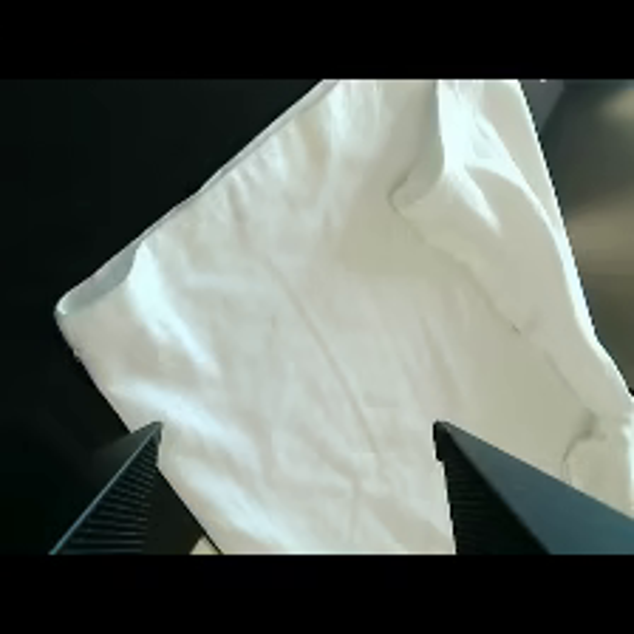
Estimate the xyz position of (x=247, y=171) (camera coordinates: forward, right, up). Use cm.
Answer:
(30.0, -2.1, 6.9)

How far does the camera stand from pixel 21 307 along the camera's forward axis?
23.3cm

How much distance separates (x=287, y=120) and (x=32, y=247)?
0.447 feet

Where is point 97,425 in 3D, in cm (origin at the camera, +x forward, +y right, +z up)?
(25.7, -7.5, -3.7)

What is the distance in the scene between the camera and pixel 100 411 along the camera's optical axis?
0.258m

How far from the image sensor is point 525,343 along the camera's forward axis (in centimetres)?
47.2

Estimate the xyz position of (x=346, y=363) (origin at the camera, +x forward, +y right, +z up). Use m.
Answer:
(0.362, 0.027, -0.019)

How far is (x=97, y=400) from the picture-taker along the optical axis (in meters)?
0.257

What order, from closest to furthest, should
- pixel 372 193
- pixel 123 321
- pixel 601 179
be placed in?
pixel 123 321, pixel 372 193, pixel 601 179

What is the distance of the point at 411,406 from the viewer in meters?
0.409

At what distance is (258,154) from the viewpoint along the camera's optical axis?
303mm

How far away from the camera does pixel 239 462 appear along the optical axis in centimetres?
31.4

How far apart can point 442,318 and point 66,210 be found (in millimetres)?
254

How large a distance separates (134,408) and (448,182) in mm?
224

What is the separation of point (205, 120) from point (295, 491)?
184mm

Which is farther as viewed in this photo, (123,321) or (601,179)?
(601,179)

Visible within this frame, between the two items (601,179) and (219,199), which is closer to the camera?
(219,199)

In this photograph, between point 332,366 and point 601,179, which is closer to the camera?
point 332,366

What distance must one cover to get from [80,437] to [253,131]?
0.149 metres

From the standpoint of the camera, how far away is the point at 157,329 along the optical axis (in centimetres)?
27.3

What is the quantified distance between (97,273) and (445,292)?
238mm

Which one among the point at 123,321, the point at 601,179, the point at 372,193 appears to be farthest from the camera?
the point at 601,179

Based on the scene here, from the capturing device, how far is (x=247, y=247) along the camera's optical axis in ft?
0.999
